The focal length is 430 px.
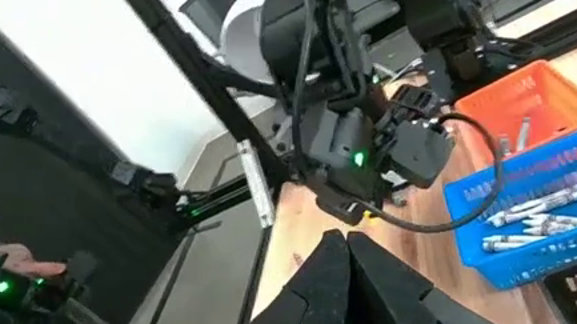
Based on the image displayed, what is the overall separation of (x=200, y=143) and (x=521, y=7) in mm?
2431

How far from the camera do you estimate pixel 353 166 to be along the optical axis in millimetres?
352

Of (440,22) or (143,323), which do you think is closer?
(440,22)

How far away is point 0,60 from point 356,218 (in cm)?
236.1

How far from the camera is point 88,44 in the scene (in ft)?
9.010

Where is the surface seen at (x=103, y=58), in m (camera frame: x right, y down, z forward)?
(-1.173, -0.659, 2.817)

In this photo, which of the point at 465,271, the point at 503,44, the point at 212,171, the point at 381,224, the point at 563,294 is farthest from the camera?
the point at 212,171

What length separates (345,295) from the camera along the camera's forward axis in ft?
0.238

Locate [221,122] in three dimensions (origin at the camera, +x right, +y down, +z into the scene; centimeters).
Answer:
(-10.9, -6.6, 72.4)

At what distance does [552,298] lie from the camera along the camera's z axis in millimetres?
290

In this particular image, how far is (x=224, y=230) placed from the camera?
262.2cm

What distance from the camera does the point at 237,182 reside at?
84.4 centimetres

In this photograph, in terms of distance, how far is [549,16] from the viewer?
689 mm

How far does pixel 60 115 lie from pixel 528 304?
249.6cm

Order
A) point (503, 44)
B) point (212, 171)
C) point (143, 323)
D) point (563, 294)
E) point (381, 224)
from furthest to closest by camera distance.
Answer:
point (212, 171), point (143, 323), point (503, 44), point (381, 224), point (563, 294)

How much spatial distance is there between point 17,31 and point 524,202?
2.696 meters

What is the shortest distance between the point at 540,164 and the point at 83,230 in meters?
2.300

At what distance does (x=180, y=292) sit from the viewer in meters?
2.349

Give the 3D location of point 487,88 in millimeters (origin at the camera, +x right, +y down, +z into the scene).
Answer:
(249, -92, 530)

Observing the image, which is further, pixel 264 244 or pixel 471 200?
pixel 264 244

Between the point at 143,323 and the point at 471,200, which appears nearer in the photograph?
the point at 471,200

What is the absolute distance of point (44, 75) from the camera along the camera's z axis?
2.388 m

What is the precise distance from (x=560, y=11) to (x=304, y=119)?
0.571 meters
